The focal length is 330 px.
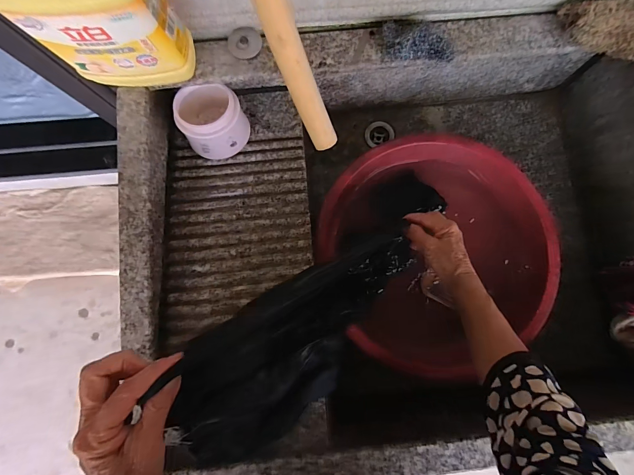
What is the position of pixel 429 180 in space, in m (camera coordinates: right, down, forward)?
(0.210, -0.107, 0.599)

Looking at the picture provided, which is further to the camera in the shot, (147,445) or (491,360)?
(491,360)

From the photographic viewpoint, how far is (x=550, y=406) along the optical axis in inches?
11.88

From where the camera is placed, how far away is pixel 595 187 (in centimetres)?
58.2

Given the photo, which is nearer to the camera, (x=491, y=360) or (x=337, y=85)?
(x=491, y=360)

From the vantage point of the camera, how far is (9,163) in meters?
1.02

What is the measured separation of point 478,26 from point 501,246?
0.34 m

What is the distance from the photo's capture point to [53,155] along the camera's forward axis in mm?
1049

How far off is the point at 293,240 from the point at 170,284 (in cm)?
18.9

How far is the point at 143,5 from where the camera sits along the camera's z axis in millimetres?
331

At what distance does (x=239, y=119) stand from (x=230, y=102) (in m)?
0.03

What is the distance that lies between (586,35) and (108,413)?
0.67 m

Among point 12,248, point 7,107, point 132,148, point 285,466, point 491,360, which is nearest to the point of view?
point 491,360

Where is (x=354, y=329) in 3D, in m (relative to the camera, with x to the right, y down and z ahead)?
(0.059, 0.141, 0.508)

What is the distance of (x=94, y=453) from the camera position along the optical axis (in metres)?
0.26

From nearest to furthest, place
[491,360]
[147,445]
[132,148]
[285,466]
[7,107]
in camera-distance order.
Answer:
[147,445], [491,360], [285,466], [132,148], [7,107]

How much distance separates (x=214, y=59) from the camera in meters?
0.47

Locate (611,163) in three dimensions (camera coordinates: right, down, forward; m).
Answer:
(0.511, -0.128, 0.542)

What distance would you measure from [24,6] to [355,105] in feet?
1.59

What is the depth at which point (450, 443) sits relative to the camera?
392 mm

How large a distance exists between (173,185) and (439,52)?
44.0 centimetres

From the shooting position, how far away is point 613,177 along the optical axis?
54.4cm

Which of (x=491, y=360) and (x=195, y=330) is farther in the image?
(x=195, y=330)
